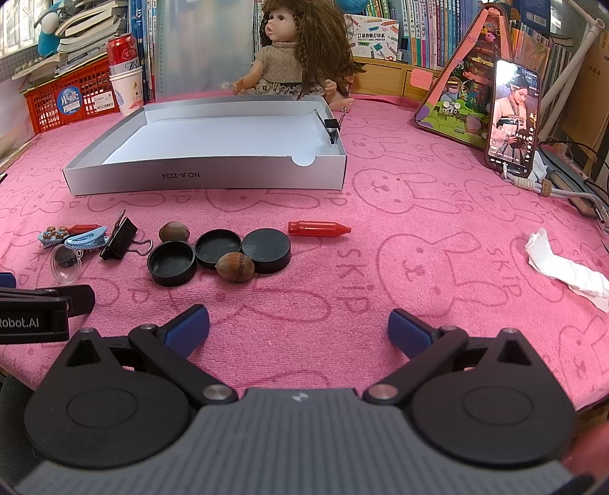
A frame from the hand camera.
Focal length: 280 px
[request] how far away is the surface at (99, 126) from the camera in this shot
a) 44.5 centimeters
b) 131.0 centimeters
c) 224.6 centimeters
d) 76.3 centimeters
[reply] a
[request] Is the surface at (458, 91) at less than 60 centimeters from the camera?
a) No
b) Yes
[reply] b
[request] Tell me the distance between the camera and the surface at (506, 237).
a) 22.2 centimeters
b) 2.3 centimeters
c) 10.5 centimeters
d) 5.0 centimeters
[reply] a
